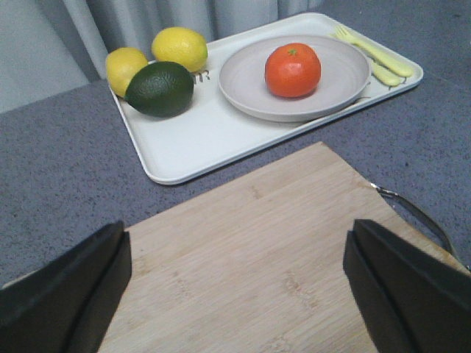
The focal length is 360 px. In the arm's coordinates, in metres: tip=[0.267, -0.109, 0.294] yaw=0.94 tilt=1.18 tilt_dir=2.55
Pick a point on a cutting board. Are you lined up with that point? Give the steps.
Cutting board: pixel (238, 270)
Spot straight below the gripper: below the image
Gap right in the image ≈ -0.005 m
Gap up in the image ≈ 0.090 m
Image right, in the arm's axes = (cos(yaw), sin(yaw)) = (cos(0.94), sin(0.94)) = (0.590, 0.808)
Image up, in the arm's axes = (-sin(yaw), cos(yaw)) = (-0.808, 0.590)
Move = gap right · image right + gap up · image up = -0.005 · (0.590, 0.808) + 0.090 · (-0.808, 0.590) = (-0.076, 0.049) m
Goal = tip + move = (0.267, -0.109) + (-0.076, 0.049) = (0.191, -0.060) m
Length of the move = √((-0.076)² + 0.049²) = 0.090 m
Lined up (within 0.02 m)? 0.090 ≥ 0.02, so no
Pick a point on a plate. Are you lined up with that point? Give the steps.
Plate: pixel (346, 73)
Spot straight below the gripper: below the image
Gap right in the image ≈ 0.143 m
Gap up in the image ≈ 0.384 m
Image right, in the arm's axes = (cos(yaw), sin(yaw)) = (cos(0.94), sin(0.94)) = (0.590, 0.808)
Image up, in the arm's axes = (-sin(yaw), cos(yaw)) = (-0.808, 0.590)
Move = gap right · image right + gap up · image up = 0.143 · (0.590, 0.808) + 0.384 · (-0.808, 0.590) = (-0.226, 0.342) m
Goal = tip + move = (0.267, -0.109) + (-0.226, 0.342) = (0.041, 0.233) m
Length of the move = √((-0.226)² + 0.342²) = 0.410 m
Lined up (within 0.02 m)? 0.410 ≥ 0.02, so no
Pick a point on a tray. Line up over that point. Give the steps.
Tray: pixel (185, 146)
Spot straight below the gripper: below the image
Gap right in the image ≈ -0.066 m
Gap up in the image ≈ 0.259 m
Image right, in the arm's axes = (cos(yaw), sin(yaw)) = (cos(0.94), sin(0.94)) = (0.590, 0.808)
Image up, in the arm's axes = (-sin(yaw), cos(yaw)) = (-0.808, 0.590)
Move = gap right · image right + gap up · image up = -0.066 · (0.590, 0.808) + 0.259 · (-0.808, 0.590) = (-0.248, 0.099) m
Goal = tip + move = (0.267, -0.109) + (-0.248, 0.099) = (0.019, -0.010) m
Length of the move = √((-0.248)² + 0.099²) = 0.267 m
Lined up before the move (within 0.02 m)? 0.267 ≥ 0.02, so no
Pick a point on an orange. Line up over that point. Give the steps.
Orange: pixel (293, 65)
Spot straight below the gripper: below the image
Gap right in the image ≈ 0.062 m
Gap up in the image ≈ 0.332 m
Image right, in the arm's axes = (cos(yaw), sin(yaw)) = (cos(0.94), sin(0.94)) = (0.590, 0.808)
Image up, in the arm's axes = (-sin(yaw), cos(yaw)) = (-0.808, 0.590)
Move = gap right · image right + gap up · image up = 0.062 · (0.590, 0.808) + 0.332 · (-0.808, 0.590) = (-0.232, 0.246) m
Goal = tip + move = (0.267, -0.109) + (-0.232, 0.246) = (0.035, 0.137) m
Length of the move = √((-0.232)² + 0.246²) = 0.338 m
Lined up before the move (within 0.02 m)? 0.338 ≥ 0.02, so no
